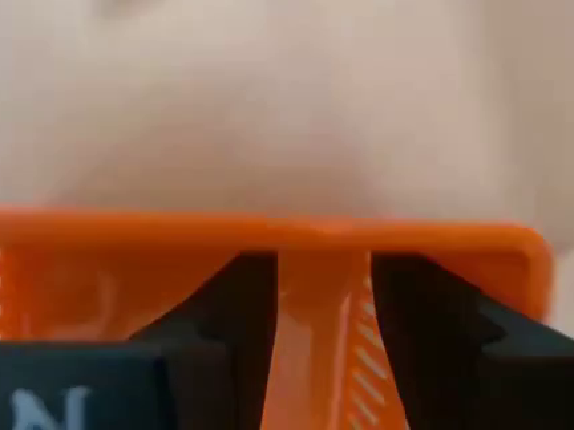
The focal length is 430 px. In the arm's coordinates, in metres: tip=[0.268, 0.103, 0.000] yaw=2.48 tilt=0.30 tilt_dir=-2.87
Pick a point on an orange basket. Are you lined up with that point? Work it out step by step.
Orange basket: at (320, 311)
Going straight down, the gripper lands at: (313, 249)
Error right in the picture ≈ 0.002 m
Error up in the picture ≈ -0.019 m
Picture right, in the arm's axes = (cos(yaw), sin(yaw)) = (cos(2.48), sin(2.48)) = (-0.789, 0.614)
Picture up, in the arm's axes = (-sin(yaw), cos(yaw)) = (-0.614, -0.789)
Move = error right × picture right + error up × picture up = 0.002 × (-0.789, 0.614) + (-0.019) × (-0.614, -0.789) = (0.010, 0.016) m
Goal = tip + move = (0.268, 0.103) + (0.010, 0.016) = (0.278, 0.119) m
Length of the move = √(0.010² + 0.016²) = 0.019 m
Lined up (within 0.02 m)? 0.019 < 0.02, so yes
